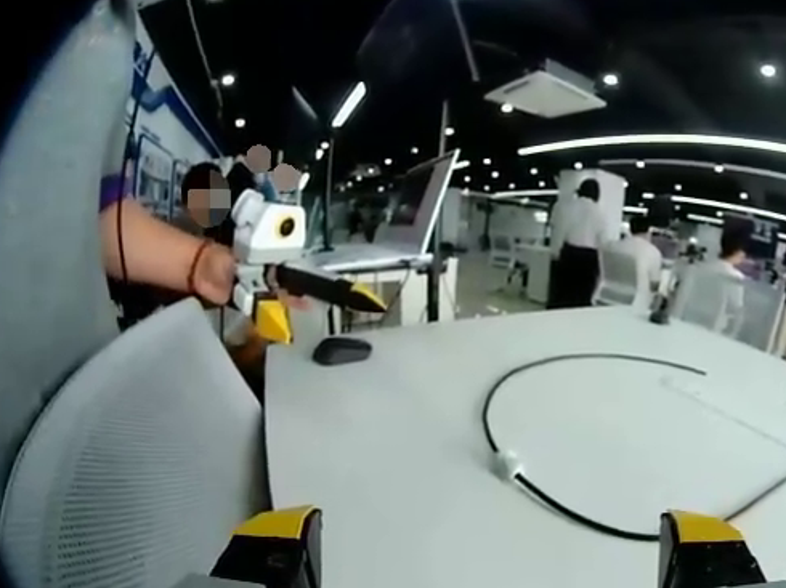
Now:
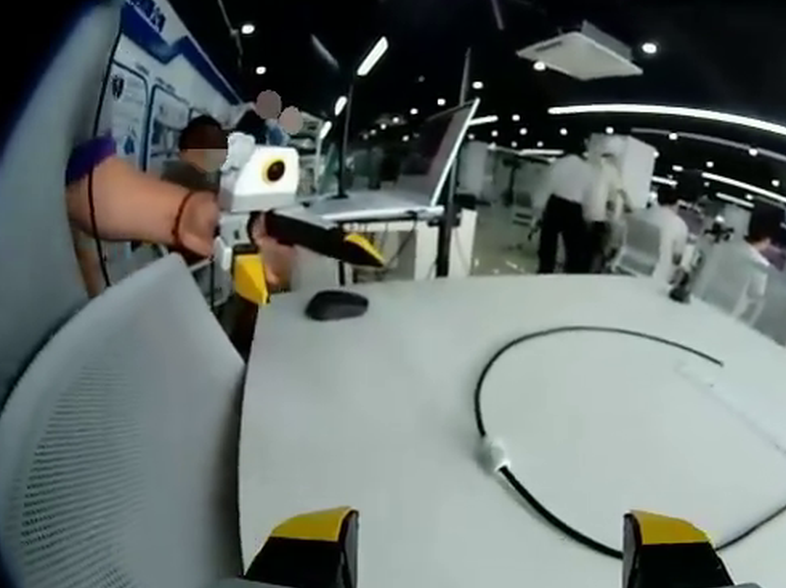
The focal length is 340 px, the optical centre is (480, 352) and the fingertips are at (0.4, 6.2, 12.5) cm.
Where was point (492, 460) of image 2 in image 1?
[507, 470]
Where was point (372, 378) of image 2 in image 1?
[387, 411]
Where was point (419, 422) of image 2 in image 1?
[431, 444]
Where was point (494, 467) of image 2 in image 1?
[510, 475]
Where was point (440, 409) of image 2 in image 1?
[451, 432]
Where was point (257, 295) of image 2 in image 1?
[281, 337]
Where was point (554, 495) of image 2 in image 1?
[567, 495]
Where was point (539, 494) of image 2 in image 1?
[553, 494]
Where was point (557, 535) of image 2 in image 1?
[576, 527]
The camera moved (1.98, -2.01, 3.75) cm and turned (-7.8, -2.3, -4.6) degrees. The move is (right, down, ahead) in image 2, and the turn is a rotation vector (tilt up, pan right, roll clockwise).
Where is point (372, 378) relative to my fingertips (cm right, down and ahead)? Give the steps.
Match in image 1: (387, 411)
Lens distortion: small
Without the rotation = (387, 411) rotated by (7.8, 2.3, 4.6) degrees = (400, 357)
Parallax in x = 400 - 372 = 28 px
Pixels from centre = 400 - 480 = -80 px
Depth = (focal length × move right - pixels from centre × move ahead) / parallax = (340 × 1.98 - (-80) × 3.75) / 28 = (673.2 - (-300)) / 28 = 973.2 / 28 = 34.8 cm
Right of the camera ≈ -11.4 cm
Down from the camera ≈ 2.8 cm
Offset = (right, down, depth) - fingertips = (-11.4, 2.8, 34.8) - (0.4, 6.2, 12.5) = (-11.8, -3.4, 22.3) cm
Between the fingers? no
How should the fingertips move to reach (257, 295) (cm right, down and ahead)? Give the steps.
Match in image 1: (281, 337)
Lens distortion: too large to triangulate
Depth by eye ≈ 24.4 cm
Right of the camera ≈ -19.2 cm
Down from the camera ≈ -4.9 cm
Offset = (right, down, depth) - fingertips = (-19.2, -4.9, 24.4) - (0.4, 6.2, 12.5) = (-19.6, -11.1, 11.9) cm
Between the fingers? no
